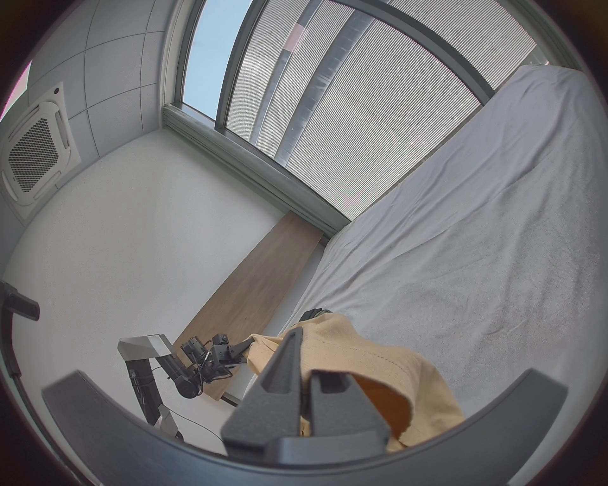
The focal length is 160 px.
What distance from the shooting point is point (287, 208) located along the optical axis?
152.5cm

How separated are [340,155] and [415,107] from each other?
2.000ft

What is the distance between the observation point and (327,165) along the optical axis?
1.203m

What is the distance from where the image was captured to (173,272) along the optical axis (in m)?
0.910

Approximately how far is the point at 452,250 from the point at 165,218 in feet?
5.311

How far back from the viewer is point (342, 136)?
1.015 meters

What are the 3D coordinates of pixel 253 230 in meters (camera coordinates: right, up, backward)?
(-0.423, 0.105, -1.345)

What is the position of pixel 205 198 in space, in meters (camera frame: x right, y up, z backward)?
(-0.858, 0.387, -1.275)

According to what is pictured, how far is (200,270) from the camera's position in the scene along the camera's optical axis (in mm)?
1006

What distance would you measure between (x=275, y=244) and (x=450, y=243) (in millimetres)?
1129

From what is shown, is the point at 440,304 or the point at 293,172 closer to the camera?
the point at 440,304

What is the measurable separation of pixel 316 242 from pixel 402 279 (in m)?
1.053

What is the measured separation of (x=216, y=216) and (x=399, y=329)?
4.543ft

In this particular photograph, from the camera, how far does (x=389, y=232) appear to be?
2.189 feet

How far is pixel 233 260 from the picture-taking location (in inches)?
45.13

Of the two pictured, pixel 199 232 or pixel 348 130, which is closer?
pixel 348 130

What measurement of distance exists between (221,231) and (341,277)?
0.974 metres

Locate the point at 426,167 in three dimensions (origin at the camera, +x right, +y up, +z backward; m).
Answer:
(0.653, 0.404, -0.698)

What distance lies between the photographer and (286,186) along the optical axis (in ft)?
4.360

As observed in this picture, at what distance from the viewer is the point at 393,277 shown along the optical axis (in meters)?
0.465

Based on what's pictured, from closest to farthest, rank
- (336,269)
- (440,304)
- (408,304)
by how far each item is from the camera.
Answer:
(440,304) < (408,304) < (336,269)

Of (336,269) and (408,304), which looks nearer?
(408,304)

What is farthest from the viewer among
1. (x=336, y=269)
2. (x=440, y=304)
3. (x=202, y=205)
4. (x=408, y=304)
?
(x=202, y=205)
